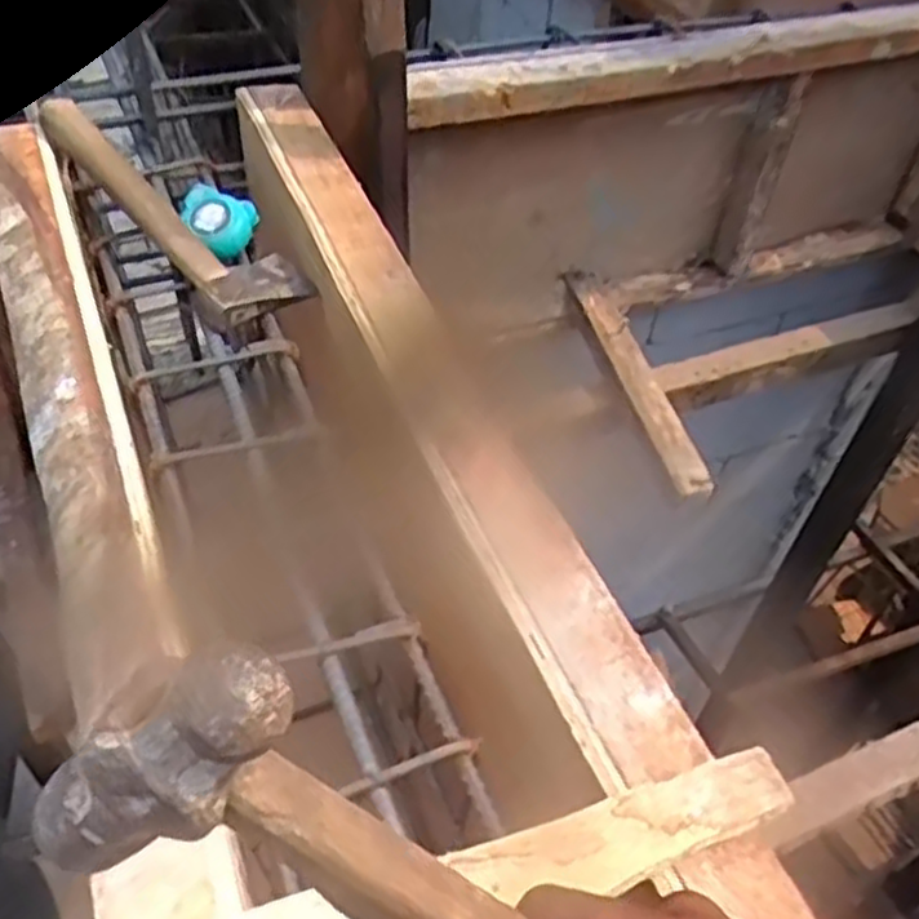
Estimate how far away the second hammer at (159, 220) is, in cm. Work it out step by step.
Edge pixels: (39, 103), (302, 299)
Real size across the view ≈ 31.8 cm
Size in the image = sqrt((302 - 39)^2 + (299 - 103)^2) = 328 px
Focal length ≈ 910 px
Distance = focal length * real size / size in the image = 910 * 31.8 / 328 = 88.2 cm
